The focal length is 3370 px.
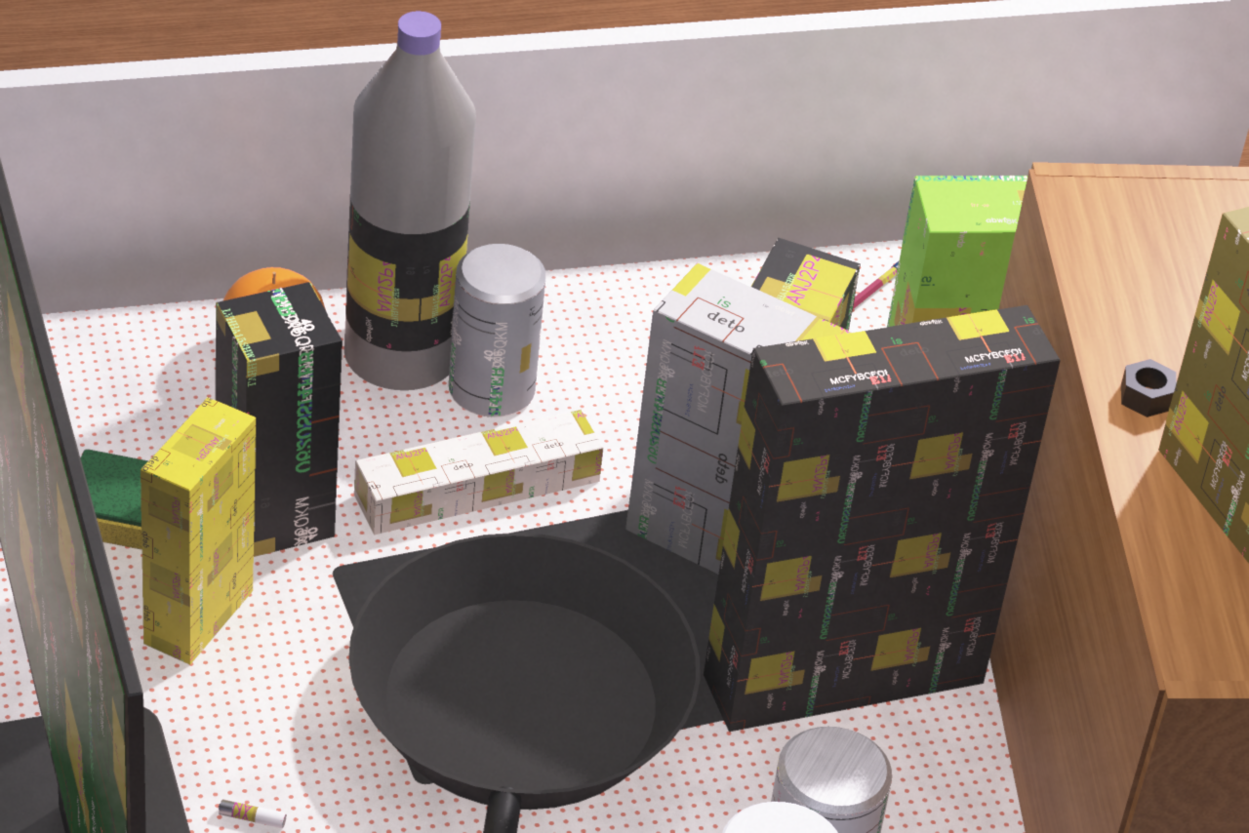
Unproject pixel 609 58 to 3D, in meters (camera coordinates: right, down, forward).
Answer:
(-0.012, -0.276, 2.594)

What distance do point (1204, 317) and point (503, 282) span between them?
2.050 feet

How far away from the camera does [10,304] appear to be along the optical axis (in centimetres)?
195.1

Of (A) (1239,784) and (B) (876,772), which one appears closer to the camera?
(A) (1239,784)

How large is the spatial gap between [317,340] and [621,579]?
0.907 feet

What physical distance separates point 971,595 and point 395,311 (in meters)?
0.49

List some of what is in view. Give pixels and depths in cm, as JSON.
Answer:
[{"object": "nut", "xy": [1151, 379], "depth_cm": 213.6}, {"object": "battery", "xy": [252, 813], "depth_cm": 222.2}]

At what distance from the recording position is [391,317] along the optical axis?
2494 mm

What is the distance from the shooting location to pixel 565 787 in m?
2.27

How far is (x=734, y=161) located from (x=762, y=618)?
56.3 centimetres

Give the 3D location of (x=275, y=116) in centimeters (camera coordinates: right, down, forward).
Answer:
(-26.5, -22.8, 256.0)

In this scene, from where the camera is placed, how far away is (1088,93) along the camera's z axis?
273.3cm

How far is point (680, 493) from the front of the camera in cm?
240.1

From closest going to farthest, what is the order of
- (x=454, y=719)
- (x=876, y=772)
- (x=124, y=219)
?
(x=876, y=772) → (x=454, y=719) → (x=124, y=219)

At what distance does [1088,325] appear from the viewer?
2180 mm

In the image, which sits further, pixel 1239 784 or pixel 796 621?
pixel 796 621

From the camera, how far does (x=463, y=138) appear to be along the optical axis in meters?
2.40

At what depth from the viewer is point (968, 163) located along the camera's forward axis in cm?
275.7
